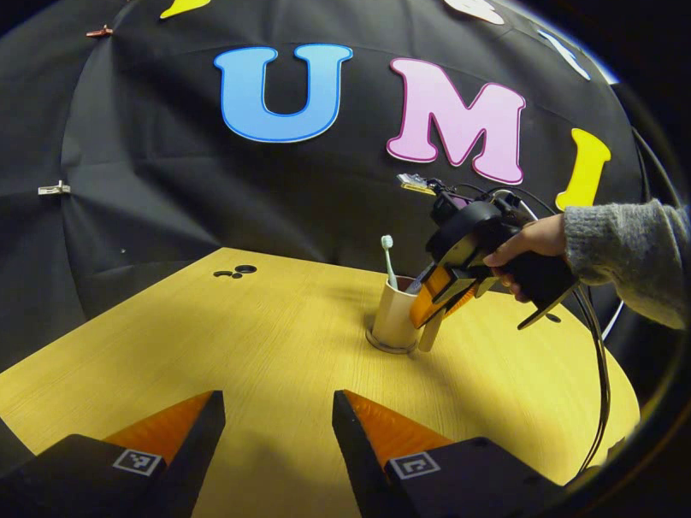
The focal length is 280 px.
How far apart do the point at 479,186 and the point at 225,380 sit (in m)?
0.690

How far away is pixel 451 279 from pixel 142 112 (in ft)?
2.765

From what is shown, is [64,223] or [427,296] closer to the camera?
[427,296]

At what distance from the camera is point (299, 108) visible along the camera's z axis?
1.738 feet

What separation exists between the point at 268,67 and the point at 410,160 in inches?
16.28

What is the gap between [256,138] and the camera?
56.0 centimetres

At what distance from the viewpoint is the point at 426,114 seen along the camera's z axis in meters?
0.532

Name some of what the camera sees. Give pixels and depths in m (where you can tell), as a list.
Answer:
- small metal clip (54, 189): 0.360 m
- thin round brown coaster (388, 346): 0.414 m
- grey knitted sleeve (630, 256)
- yellow wood-grain desktop (251, 344): 0.367 m

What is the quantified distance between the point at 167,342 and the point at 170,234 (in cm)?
47.5

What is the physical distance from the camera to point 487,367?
39.0 cm

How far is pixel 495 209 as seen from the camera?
0.255m

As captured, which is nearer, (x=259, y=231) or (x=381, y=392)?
(x=381, y=392)

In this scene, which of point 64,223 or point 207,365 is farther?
point 64,223

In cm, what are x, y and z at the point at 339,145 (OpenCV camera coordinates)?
(0.0, -29.3, 58.1)

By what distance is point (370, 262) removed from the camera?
0.766 metres

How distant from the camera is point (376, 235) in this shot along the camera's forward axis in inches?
28.08

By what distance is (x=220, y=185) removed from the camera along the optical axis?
0.638m

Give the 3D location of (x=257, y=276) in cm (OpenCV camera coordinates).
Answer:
(-20.5, 4.7, 61.6)
